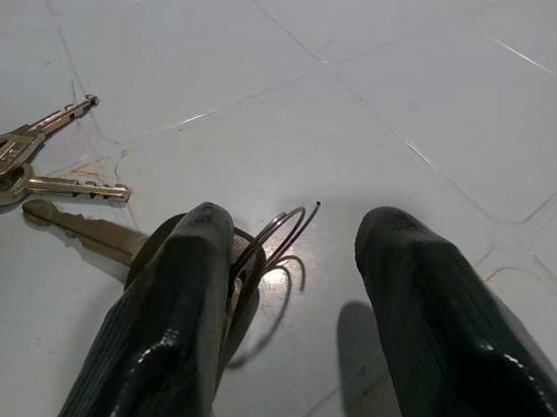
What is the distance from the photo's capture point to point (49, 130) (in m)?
0.156

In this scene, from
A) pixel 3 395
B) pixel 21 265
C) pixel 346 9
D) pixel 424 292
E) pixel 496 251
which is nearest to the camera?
pixel 424 292

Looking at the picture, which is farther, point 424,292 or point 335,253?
point 335,253

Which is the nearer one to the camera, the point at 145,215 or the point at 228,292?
the point at 228,292

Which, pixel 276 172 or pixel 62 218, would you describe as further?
pixel 276 172

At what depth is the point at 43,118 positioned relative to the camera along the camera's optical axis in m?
0.159

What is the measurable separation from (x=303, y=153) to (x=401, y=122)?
0.167 ft

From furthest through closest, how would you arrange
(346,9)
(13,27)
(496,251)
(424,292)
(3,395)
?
1. (346,9)
2. (13,27)
3. (496,251)
4. (3,395)
5. (424,292)

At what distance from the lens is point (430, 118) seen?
7.40 inches

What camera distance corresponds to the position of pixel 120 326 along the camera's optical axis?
2.51 inches

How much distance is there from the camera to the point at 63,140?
0.156 m

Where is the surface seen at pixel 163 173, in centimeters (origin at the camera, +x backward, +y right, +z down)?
(-15.0, -4.2, -1.3)

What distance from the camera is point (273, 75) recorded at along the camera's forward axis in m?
0.201

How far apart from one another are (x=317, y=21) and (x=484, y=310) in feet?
0.710

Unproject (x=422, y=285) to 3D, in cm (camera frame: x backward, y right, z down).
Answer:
(-7.2, 2.4, 1.3)

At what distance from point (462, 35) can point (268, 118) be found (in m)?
0.148

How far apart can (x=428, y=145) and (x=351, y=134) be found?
3.2 cm

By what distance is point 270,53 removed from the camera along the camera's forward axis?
21.4cm

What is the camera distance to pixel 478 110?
0.196 m

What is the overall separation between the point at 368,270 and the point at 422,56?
0.531ft

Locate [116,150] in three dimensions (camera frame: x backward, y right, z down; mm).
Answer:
(-155, -62, -22)

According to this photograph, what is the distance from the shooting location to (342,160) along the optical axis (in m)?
0.164

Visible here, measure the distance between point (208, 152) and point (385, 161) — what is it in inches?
2.75
